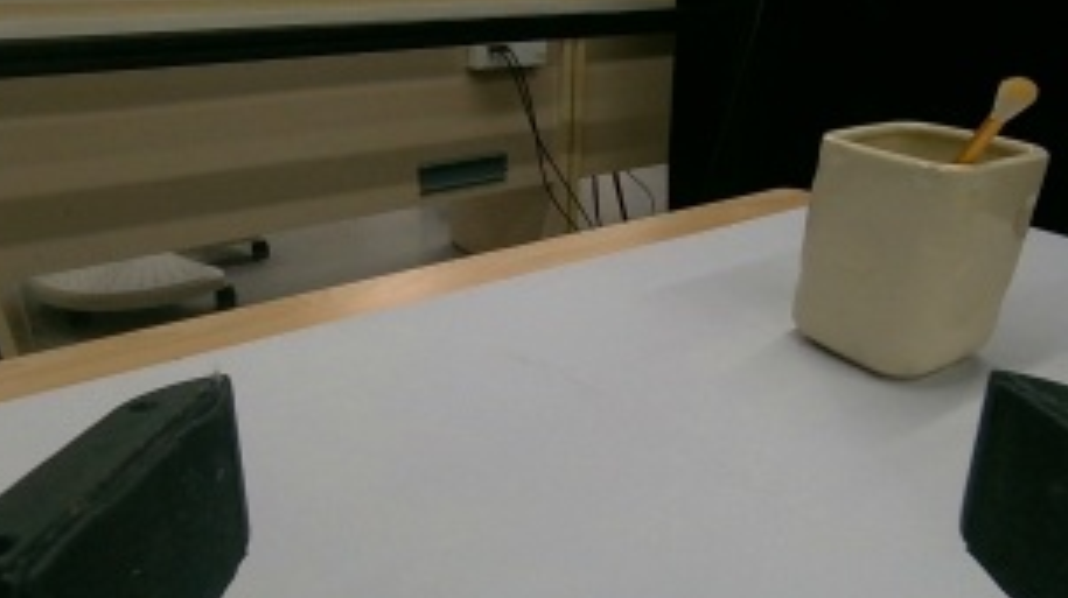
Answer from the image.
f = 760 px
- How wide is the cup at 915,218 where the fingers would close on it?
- 9.7 cm.
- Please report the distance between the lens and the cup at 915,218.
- 33.0 cm.
